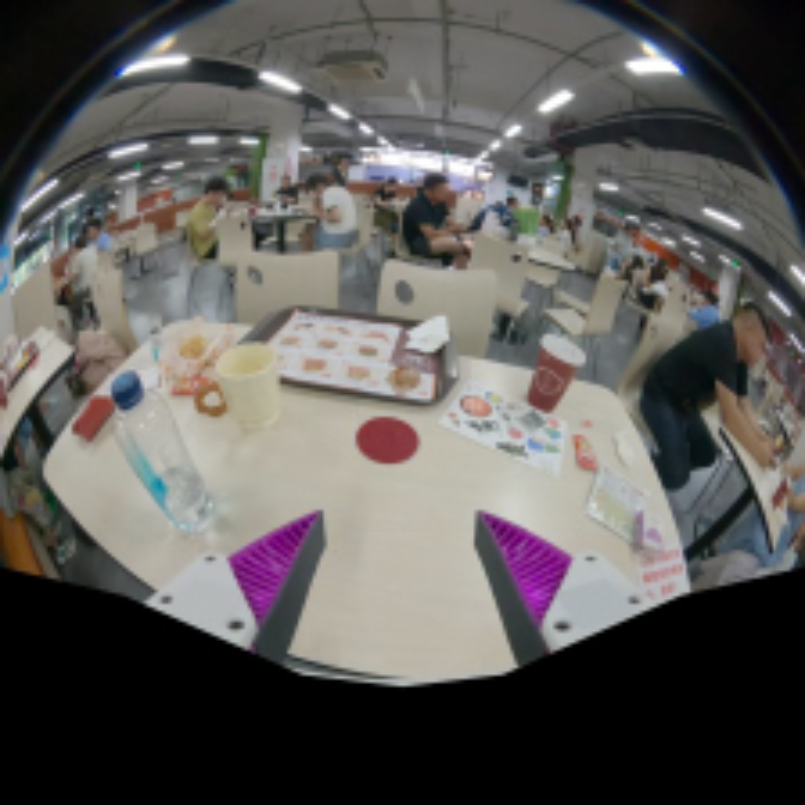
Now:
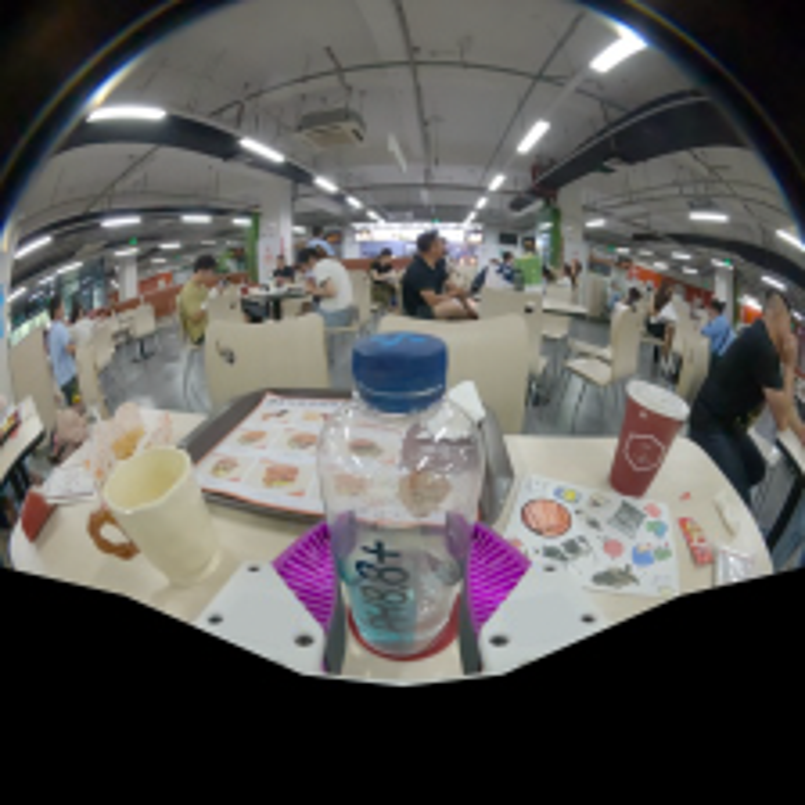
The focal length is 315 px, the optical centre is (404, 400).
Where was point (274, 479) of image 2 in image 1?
[310, 367]
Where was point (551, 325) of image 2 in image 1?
[539, 273]
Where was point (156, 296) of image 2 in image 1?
[156, 214]
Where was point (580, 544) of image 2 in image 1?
[493, 425]
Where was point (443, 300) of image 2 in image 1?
[441, 235]
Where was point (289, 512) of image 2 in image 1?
[323, 385]
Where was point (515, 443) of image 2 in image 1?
[468, 361]
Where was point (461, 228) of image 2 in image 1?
[472, 163]
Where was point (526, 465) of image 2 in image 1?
[470, 375]
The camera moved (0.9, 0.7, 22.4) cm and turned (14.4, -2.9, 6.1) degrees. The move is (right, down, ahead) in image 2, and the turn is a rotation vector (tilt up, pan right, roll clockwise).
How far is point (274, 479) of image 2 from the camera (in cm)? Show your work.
Same point in image 1: (310, 367)
Lens distortion: too large to triangulate
Estimated depth ≈ 33.2 cm
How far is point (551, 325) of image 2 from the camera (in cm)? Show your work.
Same point in image 1: (539, 273)
Lens distortion: too large to triangulate
Estimated depth ≈ 245.9 cm
